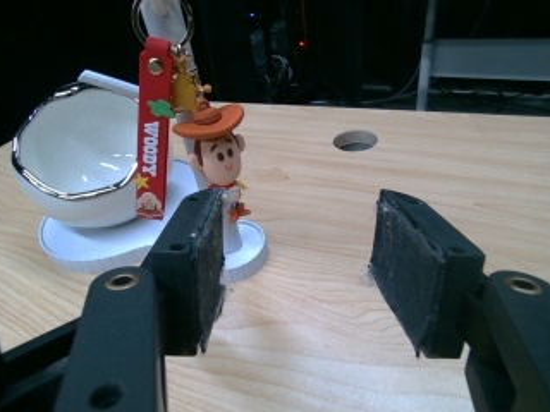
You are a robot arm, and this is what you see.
(1) The white silver-rimmed ceramic bowl near x=73, y=162 is how far from the camera (inches)?
Solution: 14.3 in.
(2) Which sits in front relative to the camera, pixel x=545, y=165 or the white stand near x=238, y=246?
Solution: The white stand near x=238, y=246.
(3) what depth is the red-strap cowboy-figure keychain near x=201, y=150 at
(Unit: inches)
Solution: 8.2 in.
